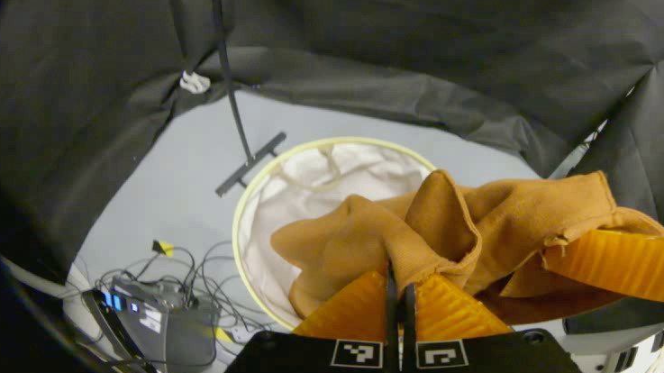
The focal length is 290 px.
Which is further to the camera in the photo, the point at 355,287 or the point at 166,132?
the point at 166,132

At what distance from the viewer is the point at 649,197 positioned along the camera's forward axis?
1.394 feet

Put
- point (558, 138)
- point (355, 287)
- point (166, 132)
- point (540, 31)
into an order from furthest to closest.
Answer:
point (166, 132), point (558, 138), point (540, 31), point (355, 287)

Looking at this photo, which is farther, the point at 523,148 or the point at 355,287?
the point at 523,148

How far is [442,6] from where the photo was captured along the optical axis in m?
0.57

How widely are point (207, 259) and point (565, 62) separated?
4.401ft

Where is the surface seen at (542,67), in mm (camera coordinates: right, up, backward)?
(620, 397, -634)

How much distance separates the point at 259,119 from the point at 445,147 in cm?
72.5

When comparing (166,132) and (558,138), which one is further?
(166,132)

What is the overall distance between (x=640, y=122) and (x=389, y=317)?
97.2cm

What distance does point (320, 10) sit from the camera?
68.7 centimetres

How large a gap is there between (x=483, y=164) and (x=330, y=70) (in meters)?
0.70

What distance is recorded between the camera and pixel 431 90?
2.989ft

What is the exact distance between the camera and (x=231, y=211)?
3.113 ft

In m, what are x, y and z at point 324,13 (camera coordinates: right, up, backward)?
(-0.052, 0.546, -0.694)

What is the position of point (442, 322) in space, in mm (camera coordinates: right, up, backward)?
(35, -58, -89)

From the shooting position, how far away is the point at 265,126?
1.06 metres

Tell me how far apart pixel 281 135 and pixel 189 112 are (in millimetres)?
428

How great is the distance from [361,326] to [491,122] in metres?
1.08

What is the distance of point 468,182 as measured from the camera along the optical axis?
98.7cm

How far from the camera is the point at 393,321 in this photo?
95mm

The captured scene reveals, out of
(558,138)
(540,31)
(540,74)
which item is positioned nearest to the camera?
(540,31)

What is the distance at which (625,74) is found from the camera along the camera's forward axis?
18.65 inches
